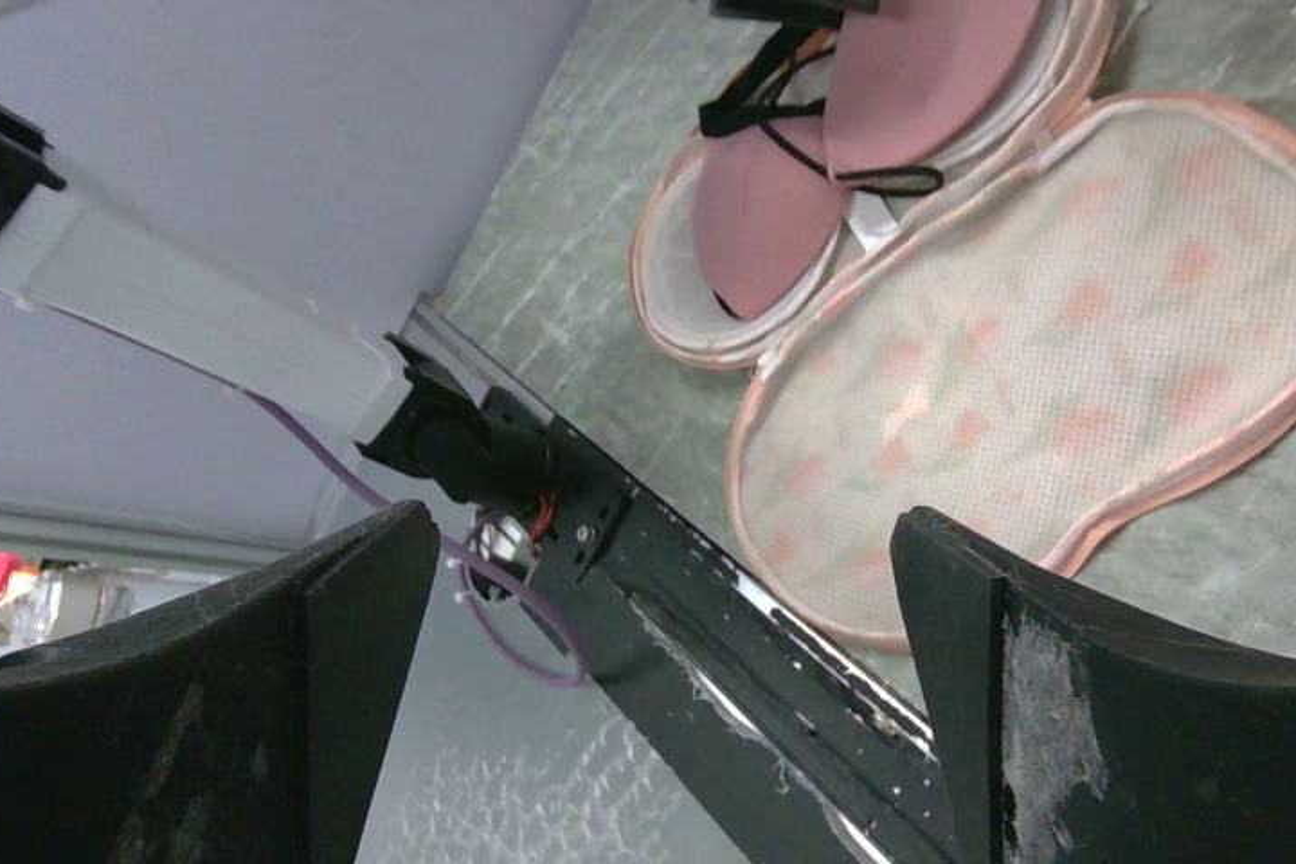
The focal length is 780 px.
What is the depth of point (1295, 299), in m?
0.315
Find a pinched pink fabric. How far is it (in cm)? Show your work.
Pixel: (1100, 332)
Endpoints: (947, 216), (1139, 512)
Apparent size = √((1139 - 947)² + (512 - 216)²) = 353 px
Physical size ≈ 17.6 cm
Distance from the camera = focal length × physical size / apparent size = 780 × 17.6 / 353 = 38.9 cm
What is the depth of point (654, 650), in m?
0.474
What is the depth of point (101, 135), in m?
0.568
